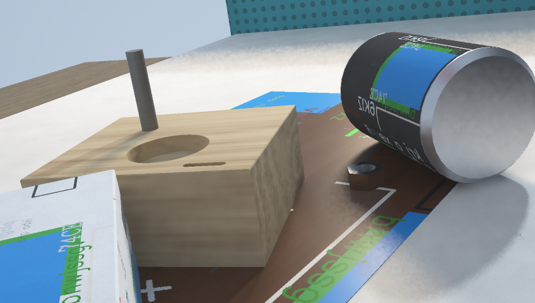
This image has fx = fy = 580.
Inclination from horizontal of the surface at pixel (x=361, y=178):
90 degrees
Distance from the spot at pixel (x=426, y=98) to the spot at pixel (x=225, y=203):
117 mm
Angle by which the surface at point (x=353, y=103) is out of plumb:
1 degree
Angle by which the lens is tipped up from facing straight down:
72 degrees
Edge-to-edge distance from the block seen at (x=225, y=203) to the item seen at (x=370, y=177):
28 mm
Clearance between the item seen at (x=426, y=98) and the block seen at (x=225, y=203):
44 mm
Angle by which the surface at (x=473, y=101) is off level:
90 degrees
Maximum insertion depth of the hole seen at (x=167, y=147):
9 mm
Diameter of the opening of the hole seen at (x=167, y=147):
43 mm
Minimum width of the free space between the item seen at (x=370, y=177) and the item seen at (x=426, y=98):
14 mm
